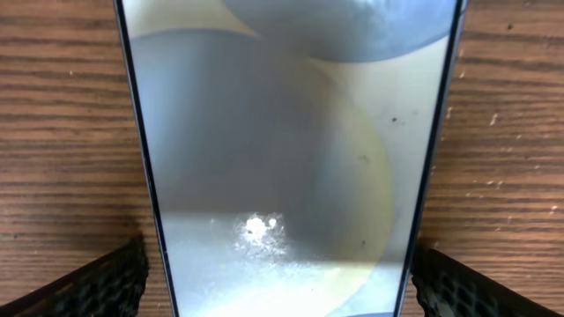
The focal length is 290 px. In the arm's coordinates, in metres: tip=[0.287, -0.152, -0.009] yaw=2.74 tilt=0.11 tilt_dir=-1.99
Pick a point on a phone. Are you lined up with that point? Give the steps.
Phone: pixel (291, 88)
Where the gripper would land: (279, 260)
Gap right in the image ≈ 0.002 m
Gap up in the image ≈ 0.056 m
Image right, in the arm's axes = (cos(yaw), sin(yaw)) = (cos(2.74), sin(2.74)) = (-0.920, 0.391)
Image up, in the arm's axes = (-sin(yaw), cos(yaw)) = (-0.391, -0.920)
Move = gap right × image right + gap up × image up = 0.002 × (-0.920, 0.391) + 0.056 × (-0.391, -0.920) = (-0.024, -0.051) m
Target = tip + move = (0.287, -0.152) + (-0.024, -0.051) = (0.263, -0.203) m
Length of the move = √((-0.024)² + (-0.051)²) = 0.056 m
Lined up (within 0.02 m)? 0.056 ≥ 0.02, so no
